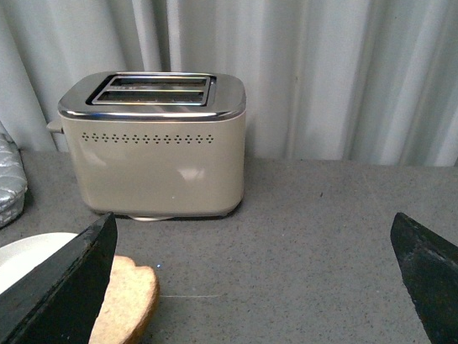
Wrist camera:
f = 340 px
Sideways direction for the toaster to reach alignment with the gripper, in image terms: right.
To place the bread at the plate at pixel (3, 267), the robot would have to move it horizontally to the left in the image.
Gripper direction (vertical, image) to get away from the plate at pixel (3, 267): up.
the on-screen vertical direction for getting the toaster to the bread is down
